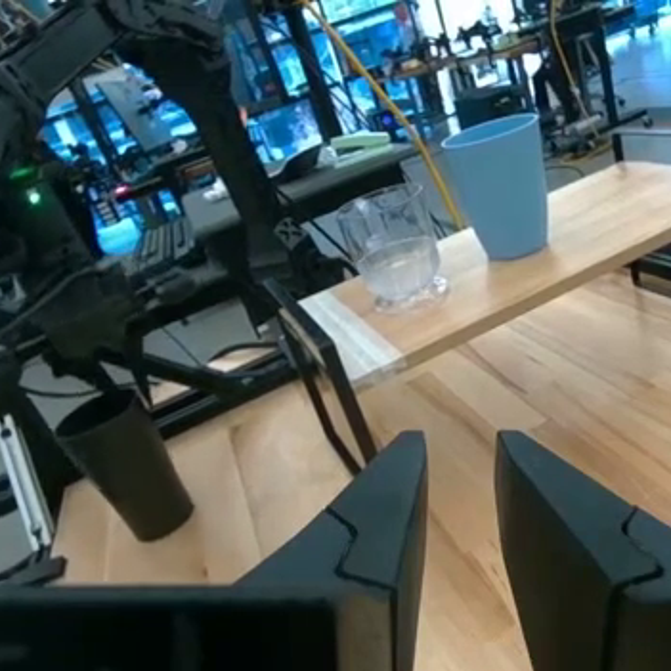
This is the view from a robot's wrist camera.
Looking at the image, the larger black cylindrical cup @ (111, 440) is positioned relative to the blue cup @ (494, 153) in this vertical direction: down.
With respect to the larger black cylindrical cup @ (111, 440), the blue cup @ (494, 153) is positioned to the right in the frame.
